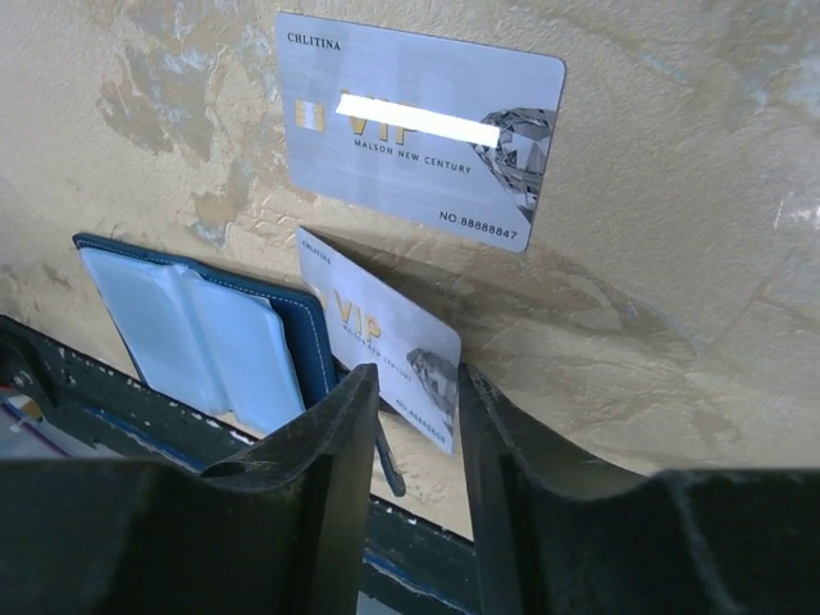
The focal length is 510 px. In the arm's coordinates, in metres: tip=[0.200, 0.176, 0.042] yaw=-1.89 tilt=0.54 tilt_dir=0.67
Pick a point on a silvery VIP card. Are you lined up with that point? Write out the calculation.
Silvery VIP card: pixel (423, 128)
Where the gripper would land: (433, 353)
Offset right in the image ≈ -0.012 m
Offset up in the image ≈ 0.063 m
Image right, in the arm's axes = (cos(yaw), sin(yaw)) = (cos(-1.89), sin(-1.89)) = (-0.314, -0.949)
Image up, in the arm's axes = (-sin(yaw), cos(yaw)) = (0.949, -0.314)
Move = offset right × image right + offset up × image up = -0.012 × (-0.314, -0.949) + 0.063 × (0.949, -0.314) = (0.064, -0.008) m
Target = tip + move = (0.200, 0.176) + (0.064, -0.008) = (0.264, 0.168) m
Length of the move = √(0.064² + (-0.008)²) = 0.064 m
Lined up (within 0.02 m)? 0.064 ≥ 0.02, so no
